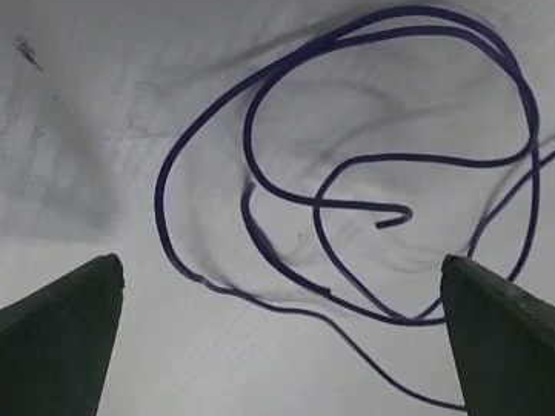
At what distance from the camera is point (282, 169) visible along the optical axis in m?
0.145

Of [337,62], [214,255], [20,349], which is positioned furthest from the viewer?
[214,255]

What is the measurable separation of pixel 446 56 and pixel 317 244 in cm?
6.8

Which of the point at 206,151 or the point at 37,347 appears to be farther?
the point at 206,151

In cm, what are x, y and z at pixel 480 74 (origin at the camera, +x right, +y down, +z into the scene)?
(4.5, -2.9, 13.1)

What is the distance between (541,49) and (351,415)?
0.723 ft

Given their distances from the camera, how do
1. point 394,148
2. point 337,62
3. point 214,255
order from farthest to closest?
point 214,255, point 394,148, point 337,62

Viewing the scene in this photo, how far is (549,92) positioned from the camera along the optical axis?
13.9cm

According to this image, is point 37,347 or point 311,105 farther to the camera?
point 311,105

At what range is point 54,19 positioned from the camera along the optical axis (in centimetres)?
10.4

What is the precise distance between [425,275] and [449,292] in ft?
0.179

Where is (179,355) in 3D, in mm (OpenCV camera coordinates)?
(-35, 52, 214)

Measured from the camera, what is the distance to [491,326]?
0.115 m

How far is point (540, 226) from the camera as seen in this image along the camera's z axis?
0.612ft

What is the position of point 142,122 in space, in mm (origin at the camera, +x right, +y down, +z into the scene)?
(-28, -18, 126)

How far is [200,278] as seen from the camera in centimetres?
17.7

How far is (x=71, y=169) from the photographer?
0.133 m

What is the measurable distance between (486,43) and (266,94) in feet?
0.154

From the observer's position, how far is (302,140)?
0.138m

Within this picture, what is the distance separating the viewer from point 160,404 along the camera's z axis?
9.73 inches

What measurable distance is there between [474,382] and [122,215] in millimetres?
89

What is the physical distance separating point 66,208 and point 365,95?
0.243 ft

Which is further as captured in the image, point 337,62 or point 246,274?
point 246,274
